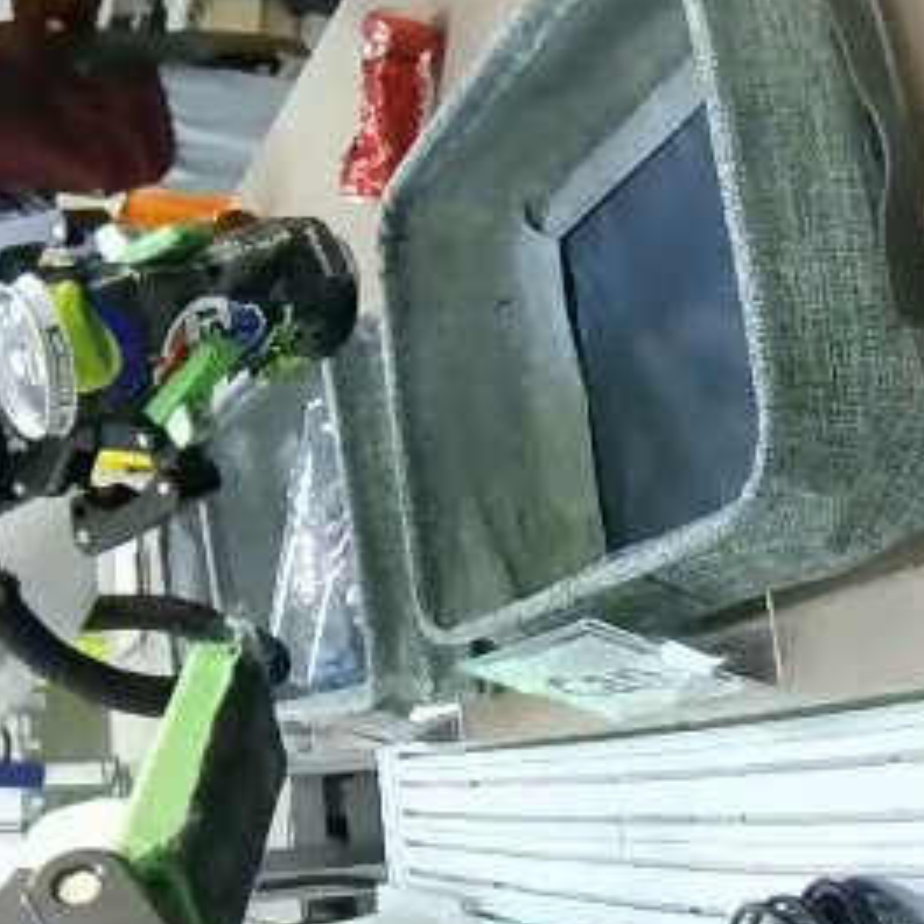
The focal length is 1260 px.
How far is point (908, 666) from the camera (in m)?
0.39
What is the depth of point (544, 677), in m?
0.50
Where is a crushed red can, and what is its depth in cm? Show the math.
Location: (404, 47)
Endpoints: (377, 199), (407, 15)
Apparent span = sqrt((407 - 377)^2 + (199 - 15)^2) = 186 px
Physical span: about 11.8 cm
Depth = focal length * physical span / apparent span = 1260 * 11.8 / 186 = 79.9 cm
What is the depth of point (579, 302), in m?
0.60
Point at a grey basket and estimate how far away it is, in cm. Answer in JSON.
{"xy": [691, 1], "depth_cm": 36.6}
